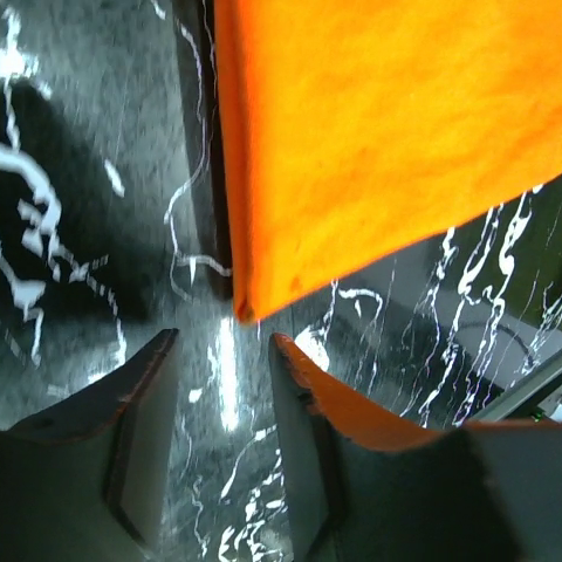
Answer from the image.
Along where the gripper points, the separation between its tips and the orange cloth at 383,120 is 60 mm.
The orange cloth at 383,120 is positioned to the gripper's right.
